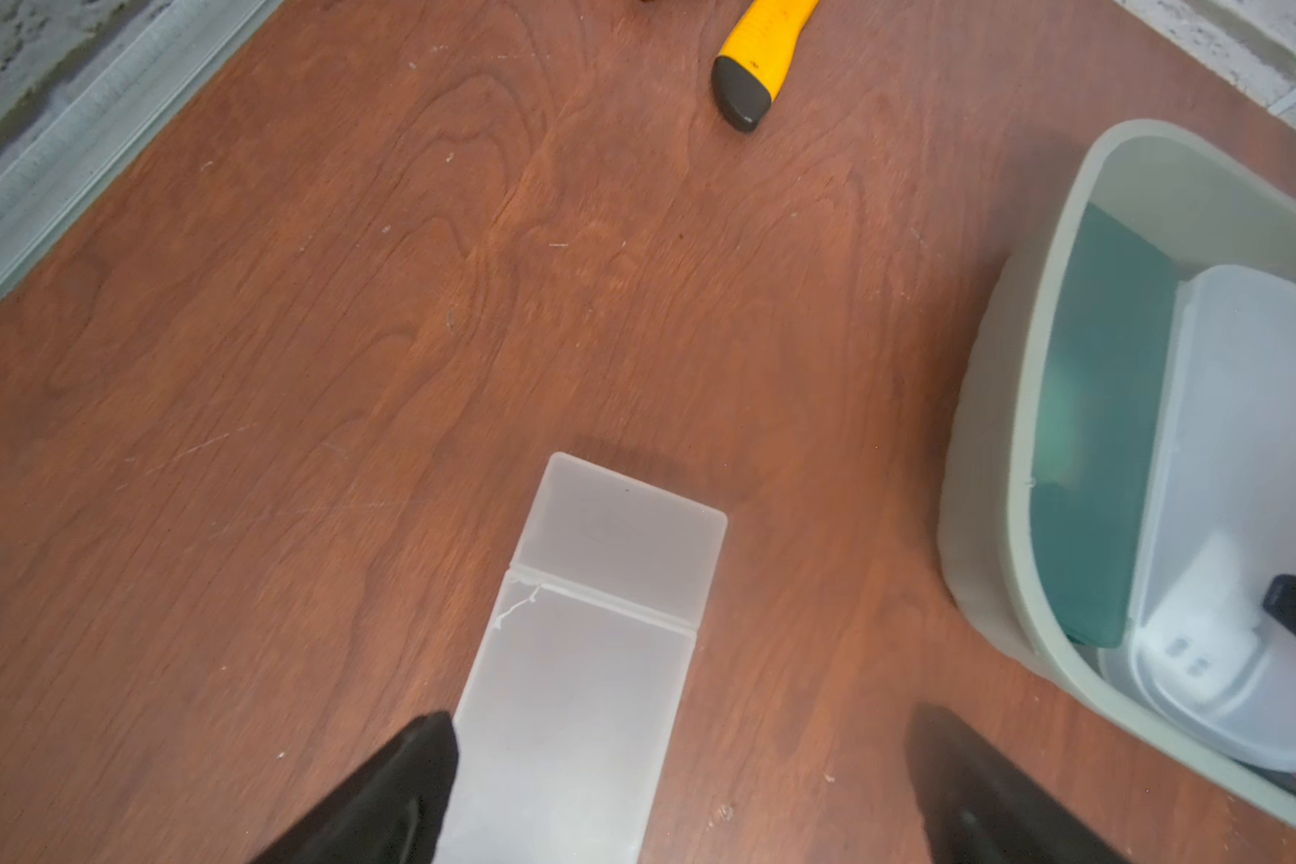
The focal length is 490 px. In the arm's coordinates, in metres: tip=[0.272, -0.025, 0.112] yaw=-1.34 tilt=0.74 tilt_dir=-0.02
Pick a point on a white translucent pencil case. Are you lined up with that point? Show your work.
White translucent pencil case: pixel (1254, 468)
Spot straight below the gripper: (637, 657)
Gap right in the picture ≈ 0.311 m
Gap up in the picture ≈ 0.076 m
Picture right, in the arm's axes = (cos(yaw), sin(yaw)) = (cos(-1.34), sin(-1.34)) = (0.229, -0.973)
Picture up, in the arm's axes = (-sin(yaw), cos(yaw)) = (0.973, 0.229)
Move = gap right × picture right + gap up × picture up = 0.311 × (0.229, -0.973) + 0.076 × (0.973, 0.229) = (0.145, -0.285) m
New position = tip + move = (0.272, -0.025) + (0.145, -0.285) = (0.417, -0.310) m
Length of the move = √(0.145² + (-0.285)²) = 0.320 m
Lined up (within 0.02 m)? 0.320 ≥ 0.02, so no
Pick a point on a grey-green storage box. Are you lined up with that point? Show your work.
Grey-green storage box: pixel (1003, 423)
Spot straight below the gripper: (637, 657)
Gap right in the picture ≈ 0.131 m
Gap up in the picture ≈ 0.078 m
Picture right, in the arm's axes = (cos(yaw), sin(yaw)) = (cos(-1.34), sin(-1.34)) = (0.229, -0.973)
Picture up, in the arm's axes = (-sin(yaw), cos(yaw)) = (0.973, 0.229)
Move = gap right × picture right + gap up × picture up = 0.131 × (0.229, -0.973) + 0.078 × (0.973, 0.229) = (0.106, -0.110) m
New position = tip + move = (0.272, -0.025) + (0.106, -0.110) = (0.378, -0.135) m
Length of the move = √(0.106² + (-0.110)²) = 0.153 m
Lined up (within 0.02 m)? 0.153 ≥ 0.02, so no
